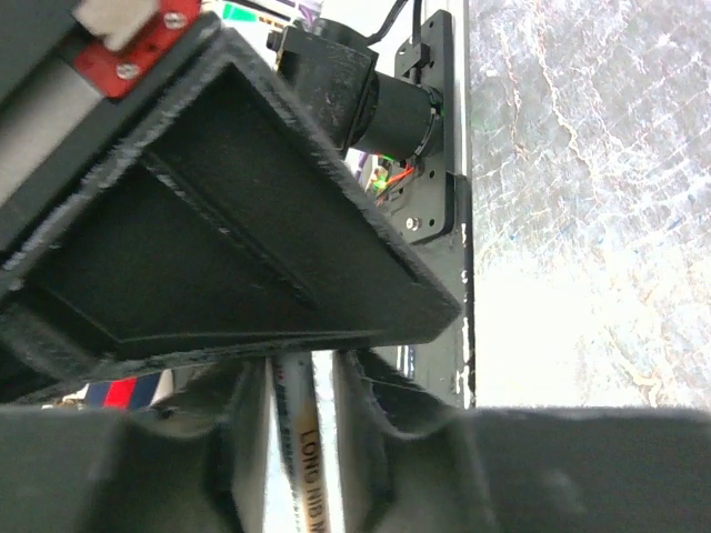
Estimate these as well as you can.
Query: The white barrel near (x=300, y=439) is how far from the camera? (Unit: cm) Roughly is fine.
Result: About 13 cm
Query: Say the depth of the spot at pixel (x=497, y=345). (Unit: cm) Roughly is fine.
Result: About 31 cm
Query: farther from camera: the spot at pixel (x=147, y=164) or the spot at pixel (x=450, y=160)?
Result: The spot at pixel (x=450, y=160)
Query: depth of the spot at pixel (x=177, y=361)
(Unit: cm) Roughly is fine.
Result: About 9 cm
